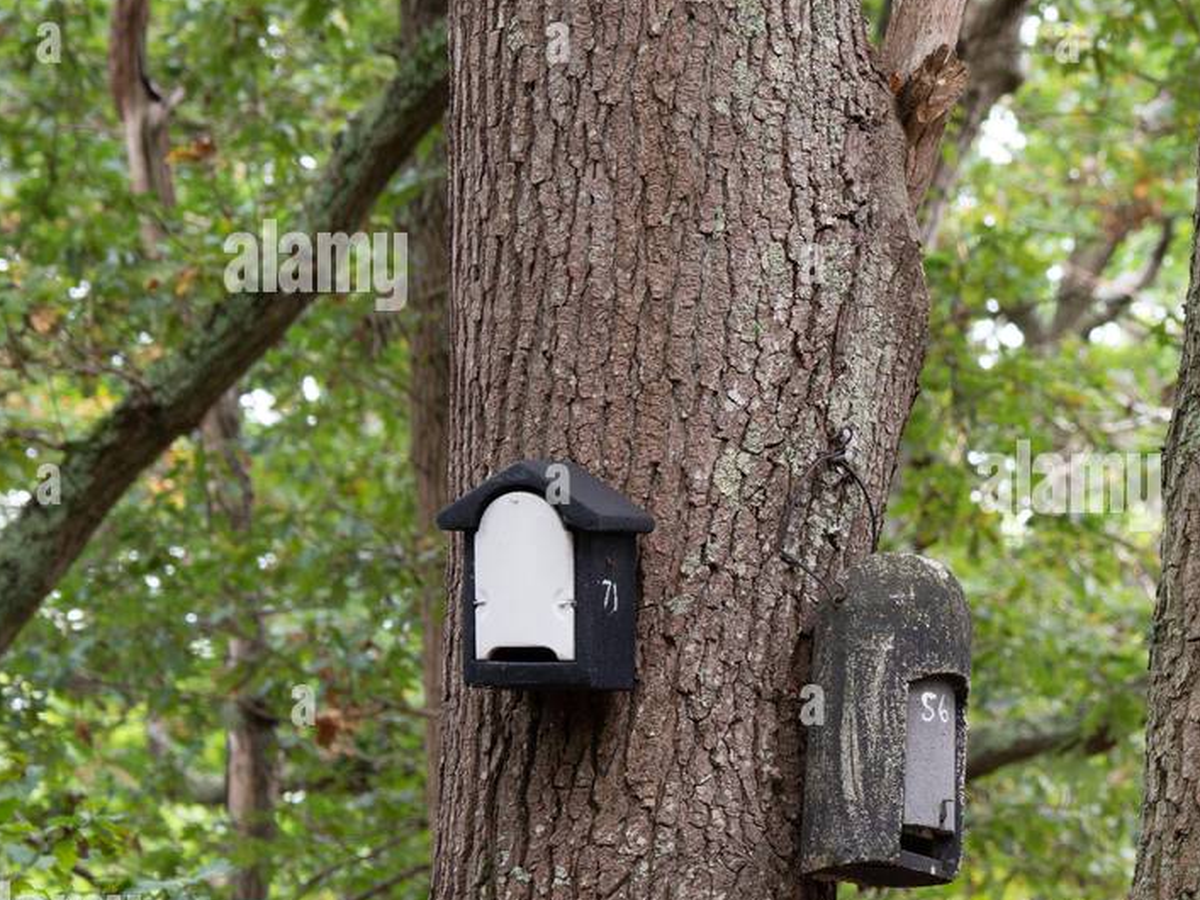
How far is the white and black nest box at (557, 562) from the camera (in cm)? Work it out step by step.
Opposite edges: (543, 462), (543, 689)
Physical size ~ 25.1 cm
Size in the image = 689 - 462 = 227 px
Focal length ~ 4780 px
Depth = focal length * physical size / size in the image = 4780 * 25.1 / 227 = 528.5 cm
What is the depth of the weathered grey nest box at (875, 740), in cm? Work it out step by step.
Opposite edges: (898, 553), (879, 887)
Physical size ~ 38.7 cm
Size in the image = sqrt((898 - 879)**2 + (887 - 553)**2) = 335 px
Depth = focal length * physical size / size in the image = 4780 * 38.7 / 335 = 552.2 cm
